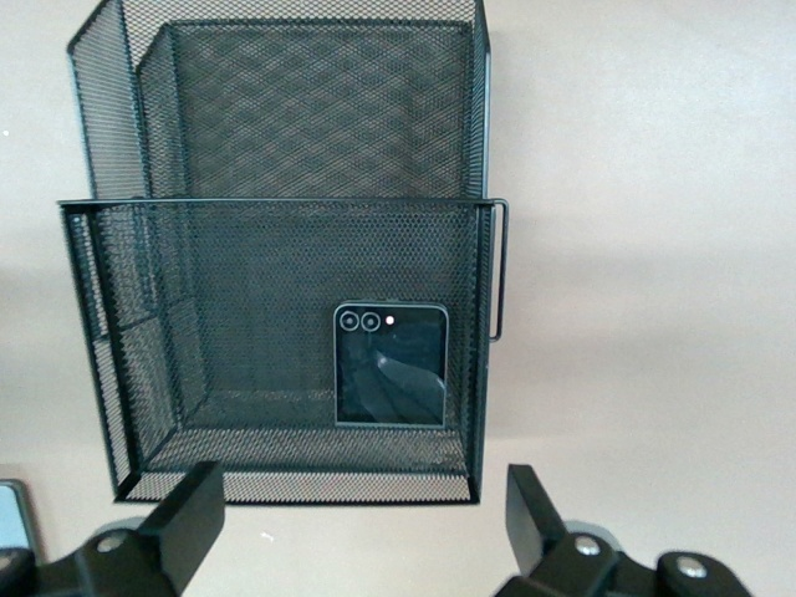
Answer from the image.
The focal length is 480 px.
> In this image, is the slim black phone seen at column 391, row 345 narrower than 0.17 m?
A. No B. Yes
B
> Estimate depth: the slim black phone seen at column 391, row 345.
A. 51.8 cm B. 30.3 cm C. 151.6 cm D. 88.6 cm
B
